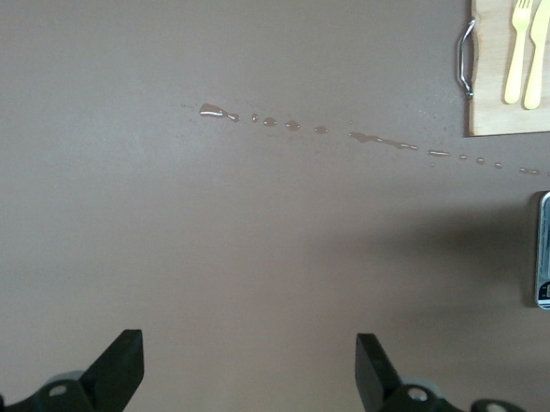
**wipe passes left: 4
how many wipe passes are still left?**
There are 4 wipe passes left.

**What's the camera depth reading for the board near [494, 91]?**
565 mm

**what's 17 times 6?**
17 times 6 is 102.

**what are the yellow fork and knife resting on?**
They're lying on the light wooden board.

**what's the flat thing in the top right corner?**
a wooden board with a metal handle

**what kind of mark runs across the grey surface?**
a broken trail of liquid drops

**Say how far the board near [494, 91] is from the point at [447, 242].**
250 mm

